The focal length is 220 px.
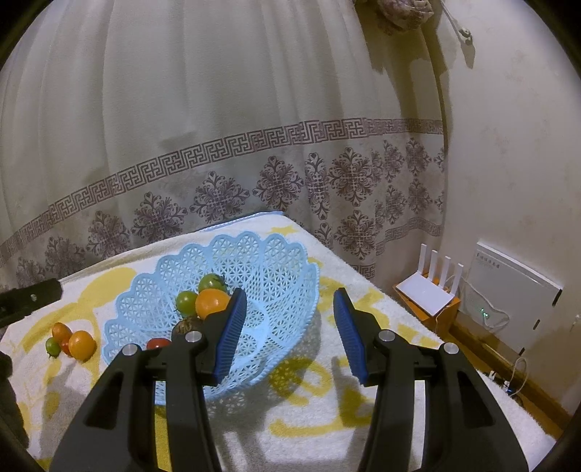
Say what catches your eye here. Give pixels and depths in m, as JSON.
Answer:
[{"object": "basket", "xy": [261, 254], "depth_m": 0.257}]

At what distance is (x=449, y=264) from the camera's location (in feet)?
2.29

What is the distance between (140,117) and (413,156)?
84.9cm

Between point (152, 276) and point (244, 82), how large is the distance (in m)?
0.45

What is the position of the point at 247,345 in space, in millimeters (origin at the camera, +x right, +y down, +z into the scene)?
(-37, 96, 183)

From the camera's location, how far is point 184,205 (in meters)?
0.48

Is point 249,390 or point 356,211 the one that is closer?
point 249,390

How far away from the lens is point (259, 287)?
24.5cm

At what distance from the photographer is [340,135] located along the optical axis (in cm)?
46.9

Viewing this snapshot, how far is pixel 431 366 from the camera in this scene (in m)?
0.06

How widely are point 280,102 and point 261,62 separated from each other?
0.12 m

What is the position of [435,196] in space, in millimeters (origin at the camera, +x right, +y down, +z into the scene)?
(550, -158, 699)

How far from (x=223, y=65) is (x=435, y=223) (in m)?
0.88

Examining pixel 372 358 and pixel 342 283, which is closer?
pixel 372 358

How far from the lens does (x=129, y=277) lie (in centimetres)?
33.0

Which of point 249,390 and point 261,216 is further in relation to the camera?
point 261,216

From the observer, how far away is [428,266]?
82.9 centimetres

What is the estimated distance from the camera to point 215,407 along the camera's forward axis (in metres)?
0.13
